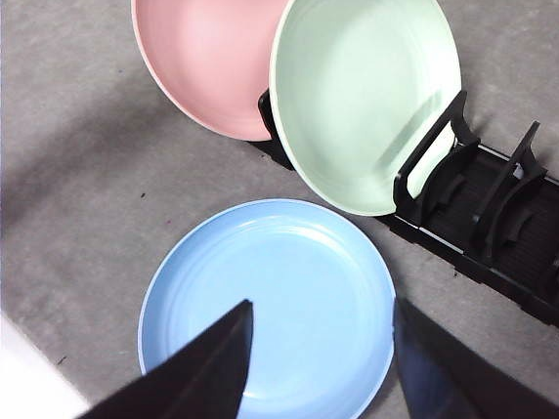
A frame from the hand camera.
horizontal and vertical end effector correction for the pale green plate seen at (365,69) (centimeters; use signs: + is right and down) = [3.8, -4.6]
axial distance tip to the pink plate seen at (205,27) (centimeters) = 33.4
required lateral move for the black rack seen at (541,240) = right
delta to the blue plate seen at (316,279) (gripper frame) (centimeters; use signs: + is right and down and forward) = [-0.4, 11.9, 22.0]
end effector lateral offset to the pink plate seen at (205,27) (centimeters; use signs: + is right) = -10.5
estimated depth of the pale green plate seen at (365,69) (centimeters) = 37.4
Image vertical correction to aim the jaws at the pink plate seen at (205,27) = up
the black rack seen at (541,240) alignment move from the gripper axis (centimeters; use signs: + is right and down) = [18.3, 8.7]
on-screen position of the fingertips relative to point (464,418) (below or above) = above
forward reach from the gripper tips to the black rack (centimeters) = 22.9
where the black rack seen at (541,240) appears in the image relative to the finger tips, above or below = above
